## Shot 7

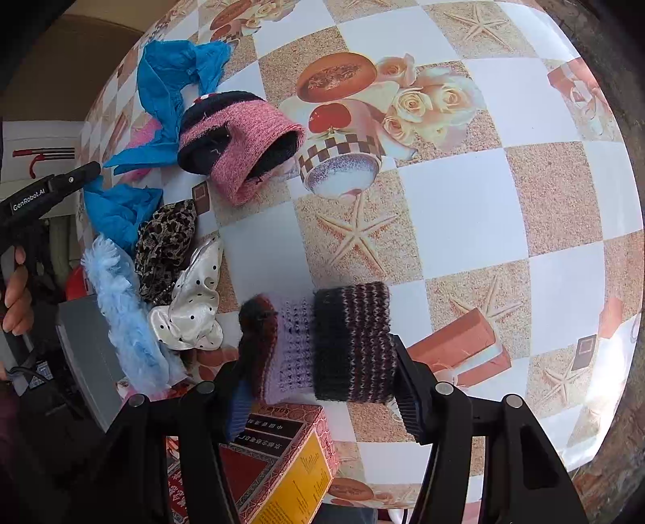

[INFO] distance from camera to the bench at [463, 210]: 116 millimetres
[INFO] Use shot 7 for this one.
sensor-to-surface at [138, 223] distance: 166 millimetres
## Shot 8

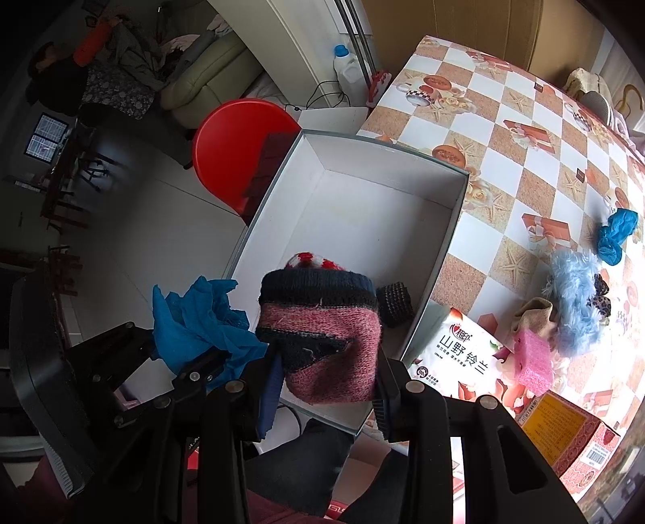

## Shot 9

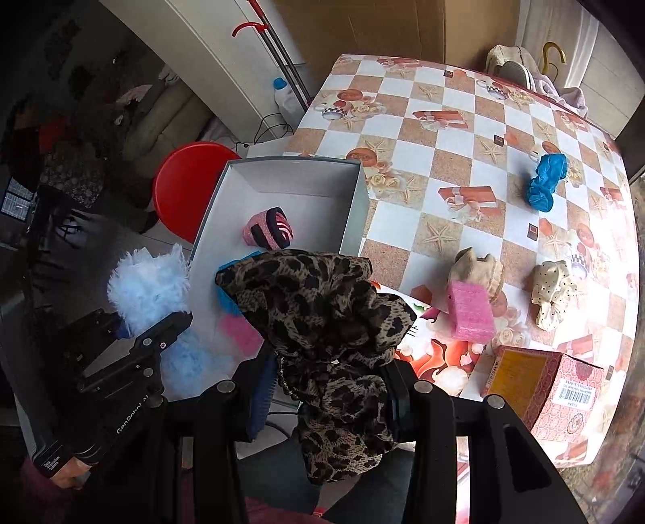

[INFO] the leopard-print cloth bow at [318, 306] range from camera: 87 millimetres
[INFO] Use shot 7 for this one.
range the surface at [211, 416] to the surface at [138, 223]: 186 millimetres
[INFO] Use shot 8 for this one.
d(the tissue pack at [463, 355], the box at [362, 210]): 225 millimetres
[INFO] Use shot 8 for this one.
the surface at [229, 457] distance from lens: 48 millimetres
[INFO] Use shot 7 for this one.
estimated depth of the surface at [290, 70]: 129 millimetres
